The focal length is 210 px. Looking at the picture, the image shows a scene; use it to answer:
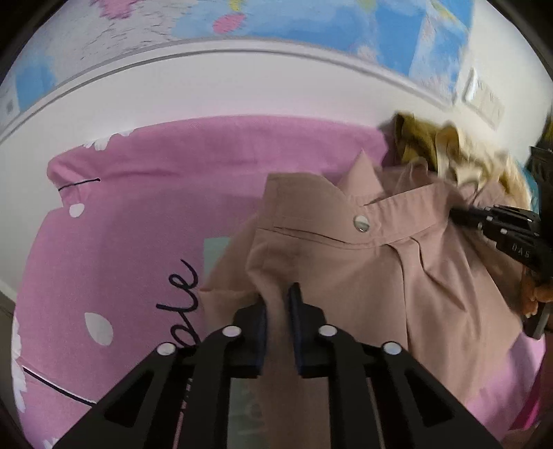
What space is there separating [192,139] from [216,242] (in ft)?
0.457

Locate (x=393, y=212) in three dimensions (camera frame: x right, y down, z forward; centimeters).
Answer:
(10.6, -2.2, 17.1)

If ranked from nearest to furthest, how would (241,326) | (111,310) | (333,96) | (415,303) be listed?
(241,326) → (111,310) → (415,303) → (333,96)

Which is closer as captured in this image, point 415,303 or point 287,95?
point 415,303

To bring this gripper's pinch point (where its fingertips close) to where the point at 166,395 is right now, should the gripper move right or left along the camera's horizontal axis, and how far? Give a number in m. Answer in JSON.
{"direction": "left", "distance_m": 0.034}

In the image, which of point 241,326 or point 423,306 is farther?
point 423,306

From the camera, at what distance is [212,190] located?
0.214 meters

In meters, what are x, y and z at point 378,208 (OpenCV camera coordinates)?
(0.090, -0.025, 0.169)

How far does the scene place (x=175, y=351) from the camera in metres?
0.065

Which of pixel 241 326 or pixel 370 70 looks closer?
pixel 241 326

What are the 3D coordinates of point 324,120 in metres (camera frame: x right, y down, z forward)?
(0.067, -0.161, 0.257)

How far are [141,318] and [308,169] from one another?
9.90 inches

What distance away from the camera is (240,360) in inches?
2.63

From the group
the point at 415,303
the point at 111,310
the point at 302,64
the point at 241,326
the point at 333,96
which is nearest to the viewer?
the point at 241,326

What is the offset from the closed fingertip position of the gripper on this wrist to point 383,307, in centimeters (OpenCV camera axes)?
(7.8, 1.7, 0.3)

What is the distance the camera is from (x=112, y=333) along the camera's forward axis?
109 millimetres

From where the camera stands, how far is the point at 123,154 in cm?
20.3

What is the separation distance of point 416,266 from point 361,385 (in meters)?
0.154

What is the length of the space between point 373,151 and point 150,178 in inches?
12.76

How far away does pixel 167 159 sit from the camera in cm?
22.3

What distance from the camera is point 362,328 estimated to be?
12.3cm

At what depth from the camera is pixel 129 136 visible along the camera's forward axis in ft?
0.637

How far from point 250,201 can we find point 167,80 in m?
0.170

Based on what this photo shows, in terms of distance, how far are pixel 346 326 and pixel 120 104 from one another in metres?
0.312

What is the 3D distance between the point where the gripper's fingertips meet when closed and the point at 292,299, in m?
0.026

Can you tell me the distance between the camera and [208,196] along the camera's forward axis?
0.207 meters

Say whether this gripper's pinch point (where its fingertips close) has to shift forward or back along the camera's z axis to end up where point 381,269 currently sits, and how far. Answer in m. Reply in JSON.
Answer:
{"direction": "forward", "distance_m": 0.024}
